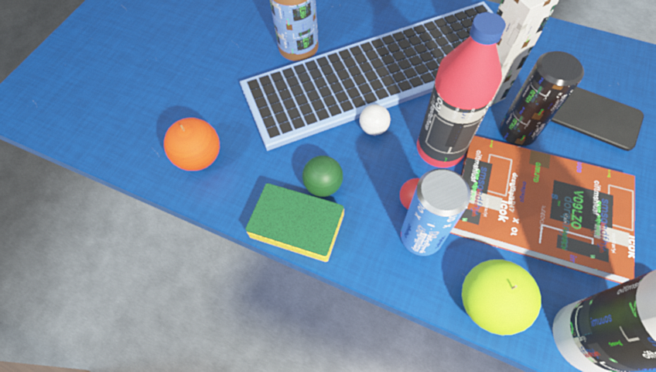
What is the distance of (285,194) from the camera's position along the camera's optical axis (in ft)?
1.732

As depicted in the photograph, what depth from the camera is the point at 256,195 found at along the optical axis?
559mm

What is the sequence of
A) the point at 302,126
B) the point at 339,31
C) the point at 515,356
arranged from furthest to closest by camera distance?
the point at 339,31 → the point at 302,126 → the point at 515,356

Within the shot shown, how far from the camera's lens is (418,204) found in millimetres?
410

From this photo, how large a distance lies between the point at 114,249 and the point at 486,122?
123.4cm

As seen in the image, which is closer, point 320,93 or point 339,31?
point 320,93

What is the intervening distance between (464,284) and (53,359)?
1.272m

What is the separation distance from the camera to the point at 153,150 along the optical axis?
0.597 meters

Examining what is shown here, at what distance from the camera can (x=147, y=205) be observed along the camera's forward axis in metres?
1.417

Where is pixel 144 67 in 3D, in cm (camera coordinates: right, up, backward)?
(-30.0, 19.4, -67.2)

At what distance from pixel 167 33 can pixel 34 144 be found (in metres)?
0.273

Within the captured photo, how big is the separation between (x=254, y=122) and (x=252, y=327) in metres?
0.806

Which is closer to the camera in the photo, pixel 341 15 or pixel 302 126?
pixel 302 126

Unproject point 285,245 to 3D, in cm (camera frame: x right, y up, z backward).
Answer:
(-5.2, -7.3, -50.6)

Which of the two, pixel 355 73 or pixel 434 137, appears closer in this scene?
pixel 434 137

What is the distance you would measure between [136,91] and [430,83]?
45.8 cm

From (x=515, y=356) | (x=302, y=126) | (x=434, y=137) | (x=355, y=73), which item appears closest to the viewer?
(x=515, y=356)

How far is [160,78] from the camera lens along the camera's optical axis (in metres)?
0.659

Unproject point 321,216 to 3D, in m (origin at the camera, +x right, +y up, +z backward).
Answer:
(-0.008, -0.038, -0.512)

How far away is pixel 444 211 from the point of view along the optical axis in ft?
1.298

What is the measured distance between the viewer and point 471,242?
0.519 meters

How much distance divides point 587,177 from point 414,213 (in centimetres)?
26.8

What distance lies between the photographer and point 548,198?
522 millimetres
